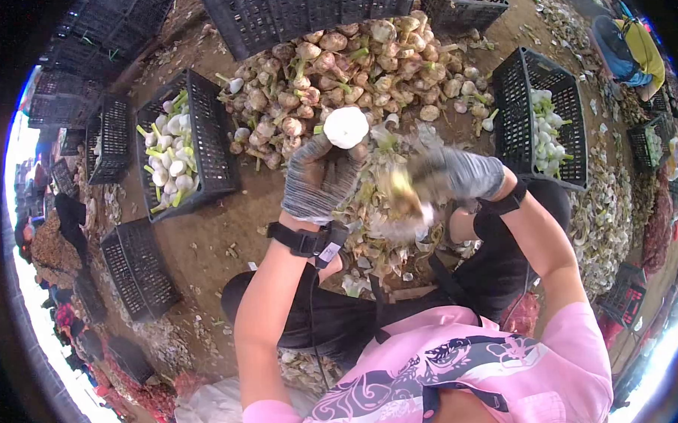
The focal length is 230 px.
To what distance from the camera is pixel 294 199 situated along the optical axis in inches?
10.85

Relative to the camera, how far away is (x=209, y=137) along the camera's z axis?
62.6cm

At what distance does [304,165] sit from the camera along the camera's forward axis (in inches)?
10.15

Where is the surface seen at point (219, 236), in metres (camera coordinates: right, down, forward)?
(-0.453, 0.092, 0.787)

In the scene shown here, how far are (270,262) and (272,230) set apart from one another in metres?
0.042

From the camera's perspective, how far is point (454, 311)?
38.0 centimetres

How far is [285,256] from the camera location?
0.285 m

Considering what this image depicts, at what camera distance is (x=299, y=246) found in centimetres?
28.8

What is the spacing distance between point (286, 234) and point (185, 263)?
0.844 meters

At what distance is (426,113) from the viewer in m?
0.637

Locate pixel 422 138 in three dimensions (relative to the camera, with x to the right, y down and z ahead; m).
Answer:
(0.269, -0.242, 0.689)

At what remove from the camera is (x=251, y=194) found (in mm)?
760

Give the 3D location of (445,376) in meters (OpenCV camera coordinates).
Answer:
(0.121, 0.192, 0.193)

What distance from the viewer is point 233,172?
2.388 feet
